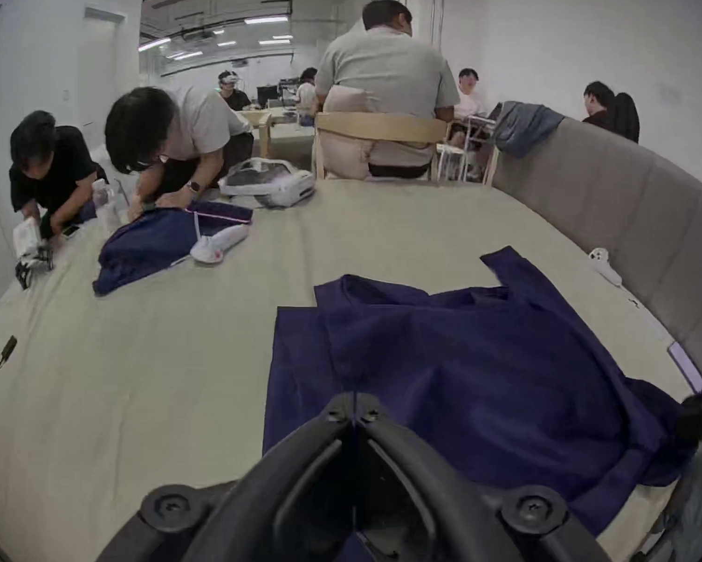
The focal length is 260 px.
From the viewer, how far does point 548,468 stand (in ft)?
0.545

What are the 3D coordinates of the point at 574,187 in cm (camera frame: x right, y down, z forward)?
(70.6, -30.3, 60.9)

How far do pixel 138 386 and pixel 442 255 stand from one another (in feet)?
1.756

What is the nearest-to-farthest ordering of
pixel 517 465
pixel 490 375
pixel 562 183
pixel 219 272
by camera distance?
pixel 517 465 → pixel 490 375 → pixel 219 272 → pixel 562 183

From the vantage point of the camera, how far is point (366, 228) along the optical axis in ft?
1.841

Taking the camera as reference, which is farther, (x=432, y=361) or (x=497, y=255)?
(x=497, y=255)

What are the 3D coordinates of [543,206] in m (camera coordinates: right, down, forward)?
(0.687, -0.271, 0.767)

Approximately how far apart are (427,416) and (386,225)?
434 mm

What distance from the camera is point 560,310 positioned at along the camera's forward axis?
1.095 ft

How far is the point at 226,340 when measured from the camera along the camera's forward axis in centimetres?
31.7

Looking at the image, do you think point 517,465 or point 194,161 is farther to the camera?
point 194,161

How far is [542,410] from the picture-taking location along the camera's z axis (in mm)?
218

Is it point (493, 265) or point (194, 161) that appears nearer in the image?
point (493, 265)

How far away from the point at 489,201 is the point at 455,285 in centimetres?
52.4

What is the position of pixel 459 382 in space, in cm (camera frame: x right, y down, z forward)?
(11.2, 10.5, 24.7)

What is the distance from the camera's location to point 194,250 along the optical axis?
0.436 m

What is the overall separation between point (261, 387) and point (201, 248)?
30.0cm

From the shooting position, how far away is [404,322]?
0.303m

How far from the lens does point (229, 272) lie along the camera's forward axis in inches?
16.86

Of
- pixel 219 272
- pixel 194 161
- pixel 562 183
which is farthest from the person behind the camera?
pixel 194 161

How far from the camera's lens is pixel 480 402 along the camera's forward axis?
0.230 meters

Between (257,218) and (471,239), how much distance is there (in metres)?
0.497

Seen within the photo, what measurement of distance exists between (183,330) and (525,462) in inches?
17.33
